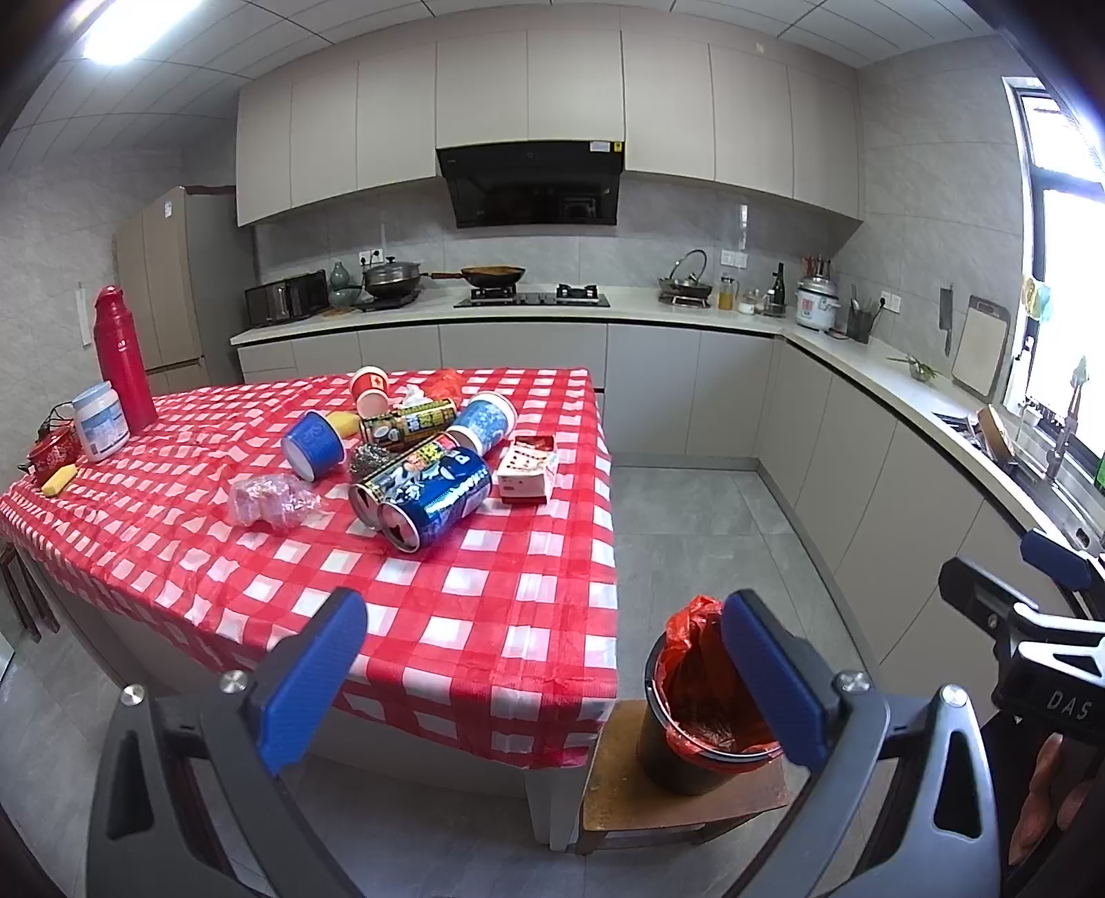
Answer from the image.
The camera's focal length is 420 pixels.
**Want the blue cup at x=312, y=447 closer to the image centre? Push it from which side, right or left?**
left

**Going by the picture, should the blue cup be shifted right or left to make it more off-centre?**
left

